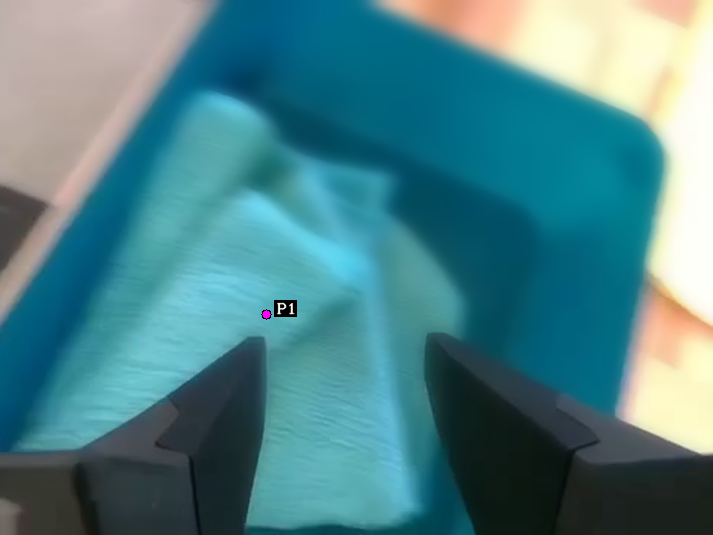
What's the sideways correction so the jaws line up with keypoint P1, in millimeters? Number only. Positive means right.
-21
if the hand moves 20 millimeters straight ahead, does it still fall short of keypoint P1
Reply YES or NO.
YES
